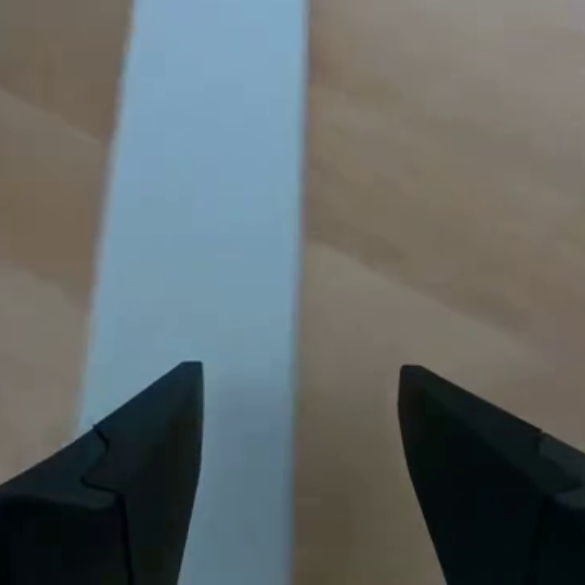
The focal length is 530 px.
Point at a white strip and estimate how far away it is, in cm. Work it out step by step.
Position in the image: (195, 299)
Opposite edges: (97, 287), (296, 294)
Size in pixels = √((296 - 97)² + (294 - 287)²) = 199 px
Real size ≈ 5.5 cm
Depth = focal length · real size / size in pixels = 530 · 5.5 / 199 = 14.6 cm
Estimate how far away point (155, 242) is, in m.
0.149
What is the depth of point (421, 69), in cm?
16.1
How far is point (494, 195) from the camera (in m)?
0.149
